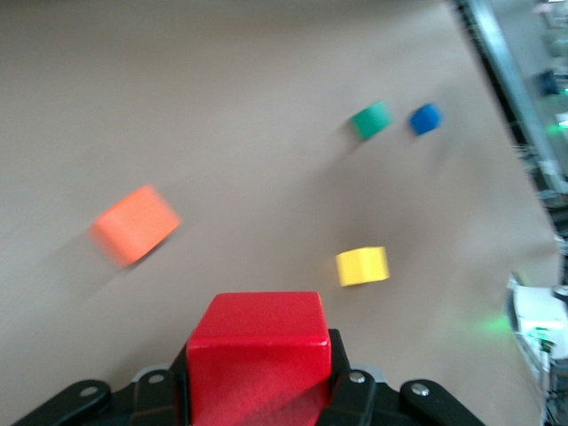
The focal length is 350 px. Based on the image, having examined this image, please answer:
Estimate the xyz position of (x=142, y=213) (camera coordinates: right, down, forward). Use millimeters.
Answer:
(-137, -3, 325)

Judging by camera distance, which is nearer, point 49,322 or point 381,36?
point 49,322

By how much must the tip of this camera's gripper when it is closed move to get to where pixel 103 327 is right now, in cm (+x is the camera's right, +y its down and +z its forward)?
(-15.9, 4.0, 15.2)

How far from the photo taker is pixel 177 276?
0.373 meters

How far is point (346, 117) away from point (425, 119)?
0.800 ft

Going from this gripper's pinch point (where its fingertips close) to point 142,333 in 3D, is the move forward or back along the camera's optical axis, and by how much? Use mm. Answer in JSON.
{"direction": "forward", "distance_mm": 171}

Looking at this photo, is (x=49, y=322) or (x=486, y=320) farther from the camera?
(x=486, y=320)

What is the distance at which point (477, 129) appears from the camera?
1.151m

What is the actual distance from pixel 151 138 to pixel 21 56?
138mm

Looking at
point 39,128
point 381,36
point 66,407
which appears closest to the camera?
point 66,407

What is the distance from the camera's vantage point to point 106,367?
0.308 meters

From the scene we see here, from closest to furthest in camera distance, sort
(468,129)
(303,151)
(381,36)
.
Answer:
(303,151) < (381,36) < (468,129)

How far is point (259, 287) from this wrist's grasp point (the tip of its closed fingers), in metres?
0.274

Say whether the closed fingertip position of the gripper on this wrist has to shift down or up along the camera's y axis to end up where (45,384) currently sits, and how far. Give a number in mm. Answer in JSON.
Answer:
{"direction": "down", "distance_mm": 75}

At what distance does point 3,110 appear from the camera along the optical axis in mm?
314

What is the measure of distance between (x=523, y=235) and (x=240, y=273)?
3.718 feet

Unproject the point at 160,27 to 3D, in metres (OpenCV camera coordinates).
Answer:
(-0.166, -0.248, 0.447)

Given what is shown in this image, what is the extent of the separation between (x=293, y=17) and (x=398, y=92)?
342 millimetres

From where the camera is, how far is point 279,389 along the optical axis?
11.1 cm

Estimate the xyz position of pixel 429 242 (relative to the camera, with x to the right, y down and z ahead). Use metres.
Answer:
(0.304, 0.055, 0.732)

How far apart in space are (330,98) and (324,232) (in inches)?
10.66

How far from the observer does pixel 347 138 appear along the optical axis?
0.644 metres

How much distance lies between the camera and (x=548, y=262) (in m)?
1.256

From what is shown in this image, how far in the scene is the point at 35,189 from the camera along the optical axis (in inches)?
12.29

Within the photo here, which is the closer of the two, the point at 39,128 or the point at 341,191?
the point at 39,128

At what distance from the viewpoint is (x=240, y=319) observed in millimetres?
125

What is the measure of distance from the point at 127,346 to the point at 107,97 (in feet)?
0.876
